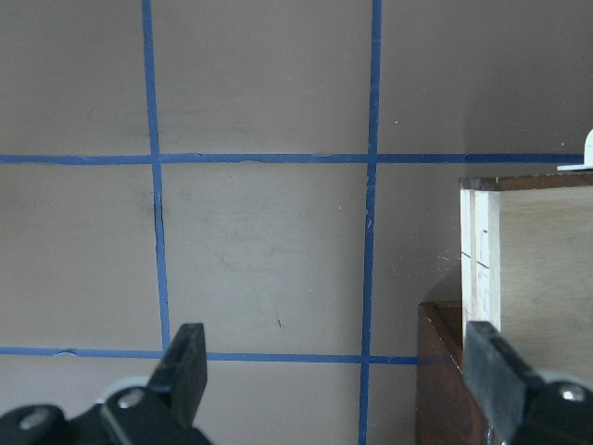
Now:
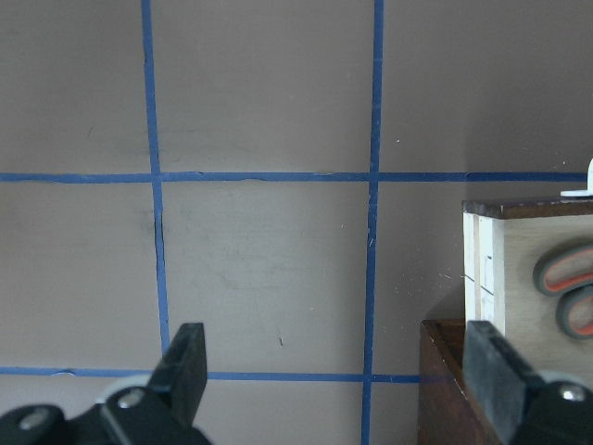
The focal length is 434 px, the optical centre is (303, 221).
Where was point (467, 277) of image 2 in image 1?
[464, 254]
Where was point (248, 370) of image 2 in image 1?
[247, 351]
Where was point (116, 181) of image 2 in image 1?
[116, 162]
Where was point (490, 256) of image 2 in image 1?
[486, 229]
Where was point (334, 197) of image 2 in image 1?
[332, 179]
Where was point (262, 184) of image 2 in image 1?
[261, 166]
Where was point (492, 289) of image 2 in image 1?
[487, 263]
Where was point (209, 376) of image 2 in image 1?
[209, 358]
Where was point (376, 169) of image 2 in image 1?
[374, 150]
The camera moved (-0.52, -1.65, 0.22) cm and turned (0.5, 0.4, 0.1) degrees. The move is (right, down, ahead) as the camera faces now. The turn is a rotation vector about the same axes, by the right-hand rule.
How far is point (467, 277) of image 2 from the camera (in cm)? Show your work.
Match in image 1: (464, 254)
Lens distortion: small
Without the rotation = (464, 254) rotated by (-0.5, -0.4, -0.1) degrees = (461, 257)
Disparity in y = 257 - 277 = -20 px
Pixels from centre = 257 - 221 = 36 px
Depth = (focal length × move down - pixels from centre × move ahead) / disparity = (434 × (-1.65) - 36 × 0.22) / (-20) = (-716.1 - 7.92) / (-20) = -724.02 / (-20) = 36.2 cm
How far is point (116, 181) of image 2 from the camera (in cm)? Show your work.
Match in image 1: (116, 162)
Lens distortion: small
Without the rotation = (116, 162) rotated by (-0.5, -0.4, -0.1) degrees = (113, 166)
Disparity in y = 166 - 181 = -15 px
Pixels from centre = 166 - 221 = -55 px
Depth = (focal length × move down - pixels from centre × move ahead) / disparity = (434 × (-1.65) - (-55) × 0.22) / (-15) = (-716.1 - (-12.1)) / (-15) = -704 / (-15) = 46.9 cm
